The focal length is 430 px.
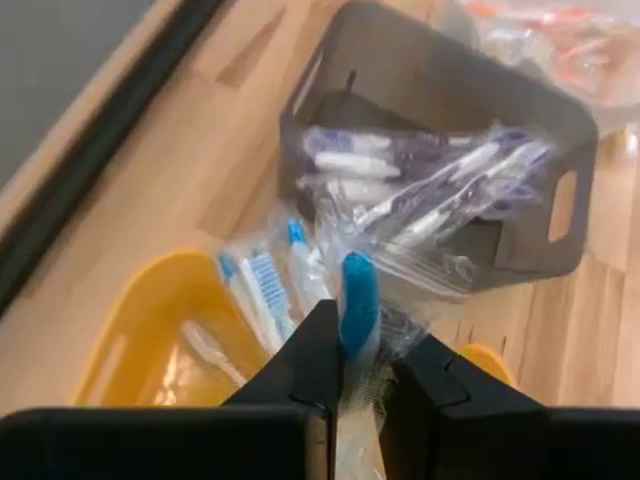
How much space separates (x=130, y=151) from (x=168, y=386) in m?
0.164

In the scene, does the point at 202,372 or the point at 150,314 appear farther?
the point at 202,372

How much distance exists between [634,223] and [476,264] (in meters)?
0.176

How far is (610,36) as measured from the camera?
1.224 ft

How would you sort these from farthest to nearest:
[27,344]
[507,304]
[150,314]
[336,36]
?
[507,304], [336,36], [27,344], [150,314]

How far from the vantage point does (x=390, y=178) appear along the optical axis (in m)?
0.258

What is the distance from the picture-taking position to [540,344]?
32.2cm

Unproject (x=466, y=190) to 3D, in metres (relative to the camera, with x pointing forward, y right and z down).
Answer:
(0.276, 0.093, -0.032)

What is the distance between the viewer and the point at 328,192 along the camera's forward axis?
0.243m

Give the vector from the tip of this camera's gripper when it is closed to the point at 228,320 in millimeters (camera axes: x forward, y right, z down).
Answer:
(112, -56, 21)

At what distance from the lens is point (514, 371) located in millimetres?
310

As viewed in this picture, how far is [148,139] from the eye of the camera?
0.309 metres

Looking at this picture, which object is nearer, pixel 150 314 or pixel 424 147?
pixel 150 314

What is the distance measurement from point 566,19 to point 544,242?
21.2 centimetres

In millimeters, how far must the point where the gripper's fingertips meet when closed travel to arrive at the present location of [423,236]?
154

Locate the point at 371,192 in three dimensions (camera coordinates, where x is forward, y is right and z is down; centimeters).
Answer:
(24.9, 2.9, -2.7)

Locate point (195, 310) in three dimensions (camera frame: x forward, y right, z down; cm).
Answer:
(22.2, -6.5, 3.6)

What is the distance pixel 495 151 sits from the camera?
0.299m

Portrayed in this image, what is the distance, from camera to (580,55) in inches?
13.99

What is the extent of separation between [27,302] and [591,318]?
40.1 cm

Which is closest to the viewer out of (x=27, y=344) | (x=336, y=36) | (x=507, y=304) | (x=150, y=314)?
(x=150, y=314)

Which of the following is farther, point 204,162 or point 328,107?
point 328,107

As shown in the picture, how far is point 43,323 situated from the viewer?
0.831 ft

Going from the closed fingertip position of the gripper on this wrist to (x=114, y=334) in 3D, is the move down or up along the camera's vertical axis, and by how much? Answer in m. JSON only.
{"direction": "down", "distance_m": 0.023}

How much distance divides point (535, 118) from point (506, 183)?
5.6 centimetres

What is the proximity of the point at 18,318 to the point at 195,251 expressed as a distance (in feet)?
0.435

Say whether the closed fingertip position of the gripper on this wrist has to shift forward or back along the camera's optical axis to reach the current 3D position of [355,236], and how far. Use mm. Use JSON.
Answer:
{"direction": "forward", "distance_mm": 118}
